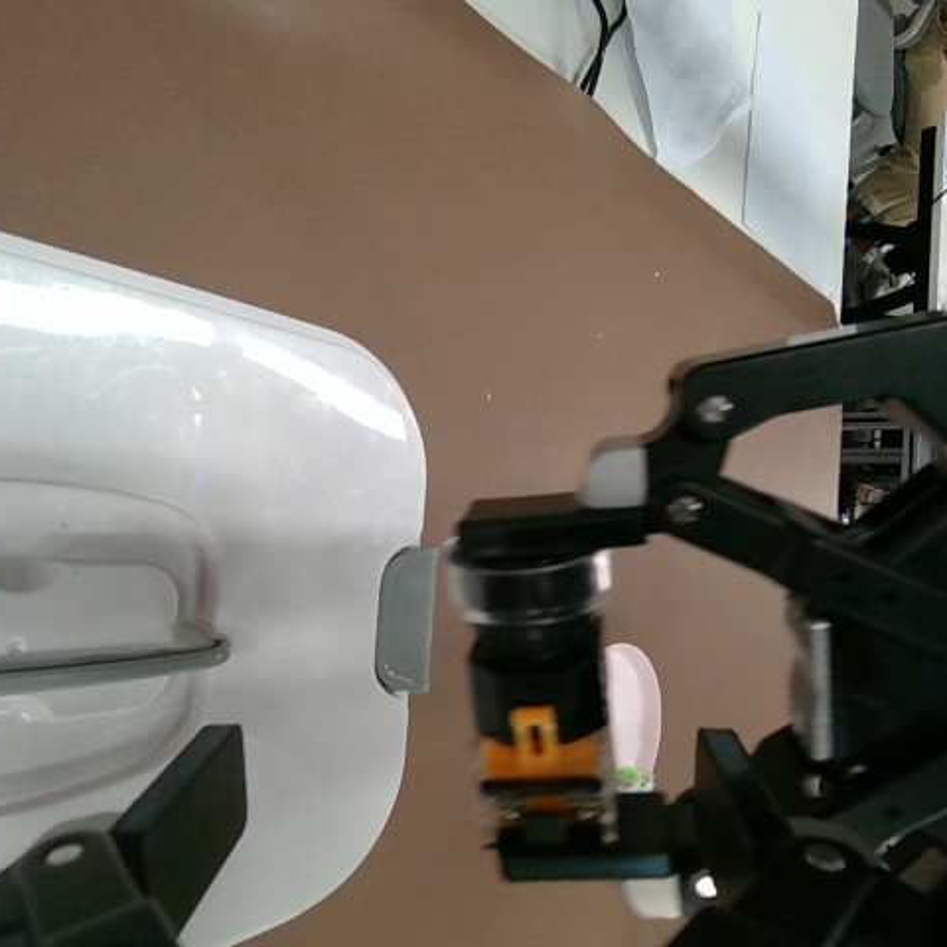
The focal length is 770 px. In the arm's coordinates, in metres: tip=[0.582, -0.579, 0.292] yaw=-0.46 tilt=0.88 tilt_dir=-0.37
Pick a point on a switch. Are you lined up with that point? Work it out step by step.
Switch: pixel (529, 681)
Spot straight below the gripper: (469, 771)
Gap right in the picture ≈ 0.003 m
Gap up in the picture ≈ 0.021 m
Picture right, in the arm's axes = (cos(yaw), sin(yaw)) = (cos(-0.46), sin(-0.46)) = (0.896, -0.444)
Picture up, in the arm's axes = (-sin(yaw), cos(yaw)) = (0.444, 0.896)
Move = gap right · picture right + gap up · picture up = 0.003 · (0.896, -0.444) + 0.021 · (0.444, 0.896) = (0.012, 0.017) m
Goal = tip + move = (0.582, -0.579) + (0.012, 0.017) = (0.594, -0.562) m
Length of the move = √(0.012² + 0.017²) = 0.021 m
Lined up (within 0.02 m)? 0.021 ≥ 0.02, so no
